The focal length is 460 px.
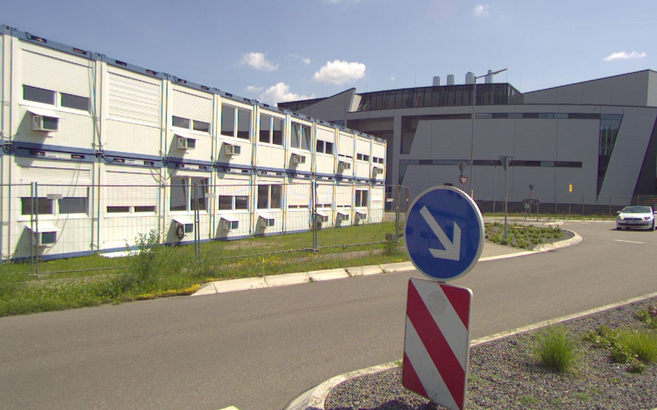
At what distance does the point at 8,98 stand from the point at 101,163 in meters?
2.92

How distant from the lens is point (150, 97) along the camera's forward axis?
14.7 meters

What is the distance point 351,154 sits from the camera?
27.9 meters

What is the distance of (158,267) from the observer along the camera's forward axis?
26.8 feet

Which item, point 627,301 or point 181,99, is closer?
point 627,301

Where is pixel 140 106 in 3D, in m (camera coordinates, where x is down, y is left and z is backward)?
(-3.00, 5.97, -14.36)

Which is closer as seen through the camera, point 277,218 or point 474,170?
point 277,218

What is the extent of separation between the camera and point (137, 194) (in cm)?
1441

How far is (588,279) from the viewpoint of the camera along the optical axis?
9.40m

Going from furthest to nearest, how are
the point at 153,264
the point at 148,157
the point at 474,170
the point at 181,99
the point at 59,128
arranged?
the point at 474,170 → the point at 181,99 → the point at 148,157 → the point at 59,128 → the point at 153,264

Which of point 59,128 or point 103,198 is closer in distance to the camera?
point 59,128

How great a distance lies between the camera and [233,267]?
28.3 ft

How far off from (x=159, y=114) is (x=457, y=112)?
57657mm

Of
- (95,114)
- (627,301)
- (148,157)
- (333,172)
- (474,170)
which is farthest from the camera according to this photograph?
(474,170)

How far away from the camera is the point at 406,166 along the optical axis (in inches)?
2665

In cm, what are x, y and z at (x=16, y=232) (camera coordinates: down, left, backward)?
(67, 782, -1119)

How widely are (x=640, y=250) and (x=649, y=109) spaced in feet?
198

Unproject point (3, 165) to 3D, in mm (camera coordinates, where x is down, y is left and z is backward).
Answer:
(-925, 7897, -10800)

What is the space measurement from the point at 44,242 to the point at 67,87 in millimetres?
4073

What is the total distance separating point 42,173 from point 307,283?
817cm

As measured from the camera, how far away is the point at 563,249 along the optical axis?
14.8 meters

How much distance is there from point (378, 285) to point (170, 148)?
1021cm

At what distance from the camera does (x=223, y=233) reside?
18051mm
